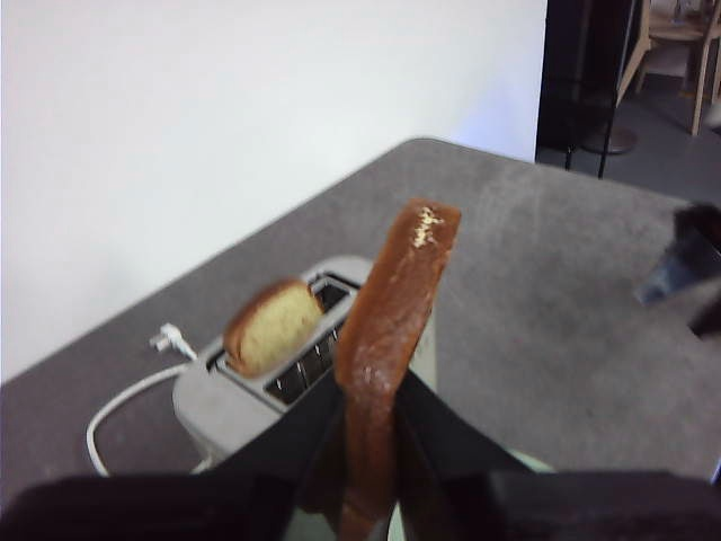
What would the bread at pixel <278, 320> measure tip to tip?
[a] 10.0 cm [b] 15.3 cm
Answer: [a]
Please tell me the depth of the toaster as seen from the camera.
[a] 42.9 cm [b] 22.4 cm [c] 82.3 cm
Answer: [a]
Along the viewing direction, how far away is the bread at pixel <278, 320>?
[a] 47.5 cm [b] 17.9 cm [c] 29.2 cm
Answer: [a]
